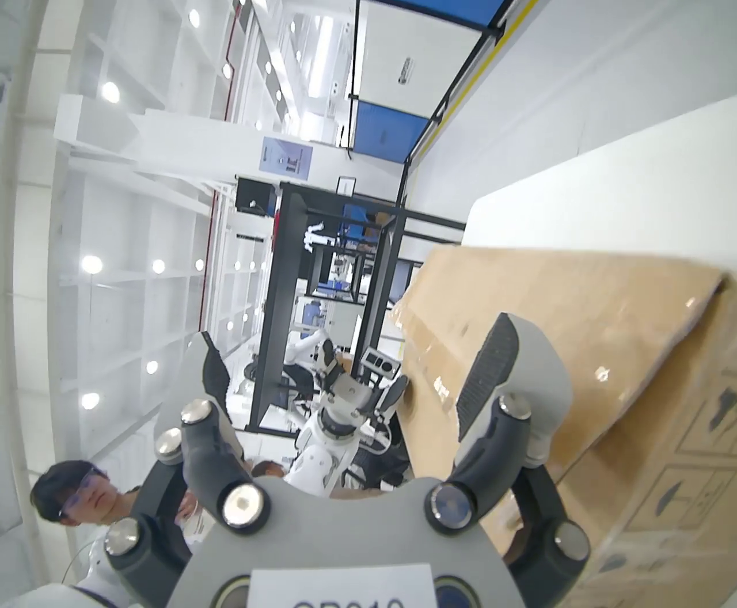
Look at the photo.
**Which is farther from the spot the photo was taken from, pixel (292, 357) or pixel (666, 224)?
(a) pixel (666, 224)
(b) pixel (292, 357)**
b

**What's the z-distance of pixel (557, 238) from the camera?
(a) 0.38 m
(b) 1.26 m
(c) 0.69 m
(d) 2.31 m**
a

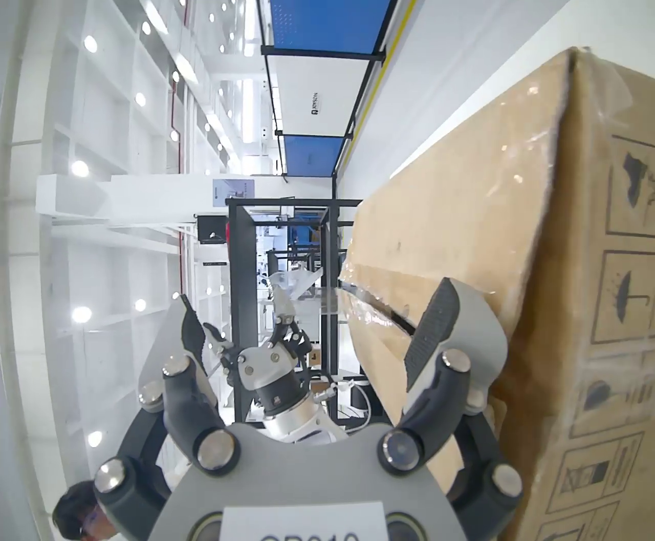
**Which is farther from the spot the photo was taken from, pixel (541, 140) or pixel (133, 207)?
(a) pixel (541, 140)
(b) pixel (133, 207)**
b

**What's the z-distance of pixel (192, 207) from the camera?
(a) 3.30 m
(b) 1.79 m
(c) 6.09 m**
a

